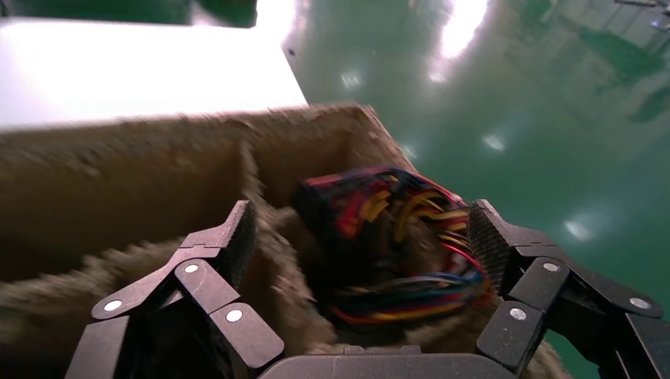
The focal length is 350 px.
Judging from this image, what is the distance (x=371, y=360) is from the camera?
65 mm

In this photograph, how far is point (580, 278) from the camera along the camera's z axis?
98 millimetres

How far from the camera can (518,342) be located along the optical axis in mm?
73

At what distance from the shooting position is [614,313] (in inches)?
3.47

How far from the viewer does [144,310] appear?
0.09 metres

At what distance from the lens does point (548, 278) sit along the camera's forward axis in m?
0.10

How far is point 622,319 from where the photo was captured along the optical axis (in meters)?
0.09

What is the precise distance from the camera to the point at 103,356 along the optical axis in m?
0.07
